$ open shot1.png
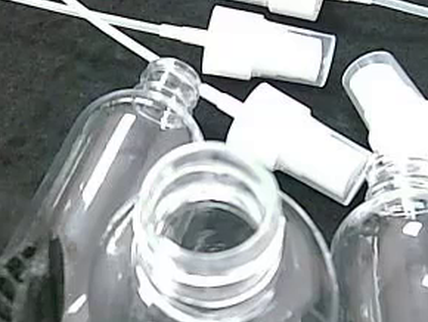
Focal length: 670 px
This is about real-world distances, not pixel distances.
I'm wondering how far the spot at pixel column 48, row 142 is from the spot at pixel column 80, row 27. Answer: Roughly 5.2 cm in a straight line.
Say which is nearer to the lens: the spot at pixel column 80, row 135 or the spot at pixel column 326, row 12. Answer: The spot at pixel column 80, row 135 is nearer the lens.
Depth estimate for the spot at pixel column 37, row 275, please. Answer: Approximately 11.3 cm.
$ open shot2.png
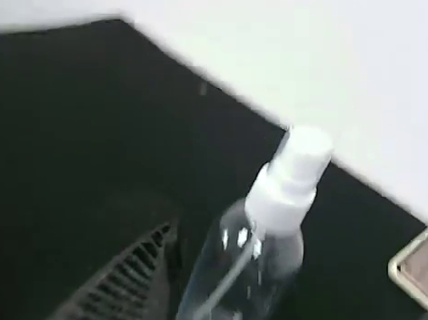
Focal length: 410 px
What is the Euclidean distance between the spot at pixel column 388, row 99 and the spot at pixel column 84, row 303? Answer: It comes to 35.5 cm.
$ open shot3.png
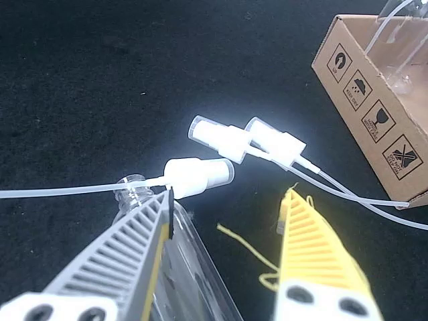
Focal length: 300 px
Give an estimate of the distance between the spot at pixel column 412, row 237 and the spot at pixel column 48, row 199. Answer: 23.7 cm or so.
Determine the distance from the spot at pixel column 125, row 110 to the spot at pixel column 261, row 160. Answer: Somewhere around 11.0 cm.
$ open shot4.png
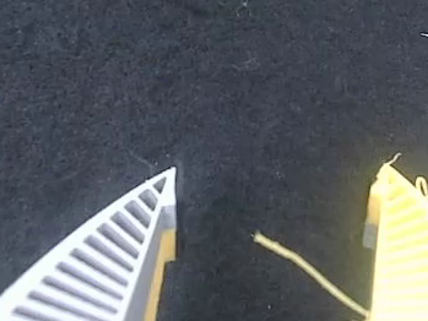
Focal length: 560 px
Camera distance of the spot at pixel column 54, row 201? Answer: Close to 15.5 cm.
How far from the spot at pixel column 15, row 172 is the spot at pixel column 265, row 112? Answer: It's about 7.7 cm.
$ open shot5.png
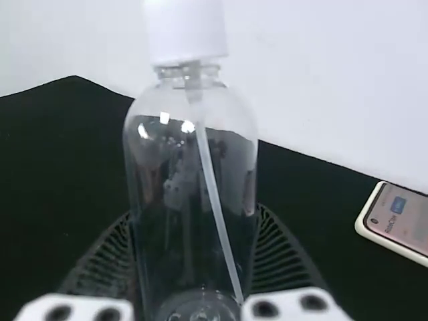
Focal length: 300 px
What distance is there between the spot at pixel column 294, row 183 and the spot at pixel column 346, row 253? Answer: Close to 7.9 cm.
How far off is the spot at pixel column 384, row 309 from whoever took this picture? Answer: 17.7 cm, roughly.
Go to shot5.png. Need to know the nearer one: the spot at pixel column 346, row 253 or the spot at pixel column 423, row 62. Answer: Should be the spot at pixel column 346, row 253.
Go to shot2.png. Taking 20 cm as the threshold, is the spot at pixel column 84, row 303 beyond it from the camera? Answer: nope
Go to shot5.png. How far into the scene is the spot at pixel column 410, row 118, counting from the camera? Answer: 28.8 cm.
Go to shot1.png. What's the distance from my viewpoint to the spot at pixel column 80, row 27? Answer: 25.2 cm or so.
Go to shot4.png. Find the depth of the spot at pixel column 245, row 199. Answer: It's 17.1 cm away.
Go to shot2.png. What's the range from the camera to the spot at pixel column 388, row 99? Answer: The depth is 37.9 cm.
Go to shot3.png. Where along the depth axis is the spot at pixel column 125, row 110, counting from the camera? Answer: Roughly 23.3 cm from the viewpoint.
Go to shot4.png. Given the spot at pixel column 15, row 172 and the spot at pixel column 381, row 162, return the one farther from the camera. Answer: The spot at pixel column 381, row 162 is further away.
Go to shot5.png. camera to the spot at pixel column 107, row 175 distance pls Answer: 25.7 cm or so.
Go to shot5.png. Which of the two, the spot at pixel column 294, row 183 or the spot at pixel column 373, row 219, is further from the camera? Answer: That's the spot at pixel column 294, row 183.
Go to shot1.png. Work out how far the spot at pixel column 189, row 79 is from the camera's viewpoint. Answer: 21.4 cm.
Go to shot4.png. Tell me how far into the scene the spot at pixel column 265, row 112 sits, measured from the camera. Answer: Somewhere near 18.1 cm.
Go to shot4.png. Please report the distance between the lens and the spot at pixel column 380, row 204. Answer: I'd say 12.5 cm.
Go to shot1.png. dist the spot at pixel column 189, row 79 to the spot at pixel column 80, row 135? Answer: It comes to 4.1 cm.
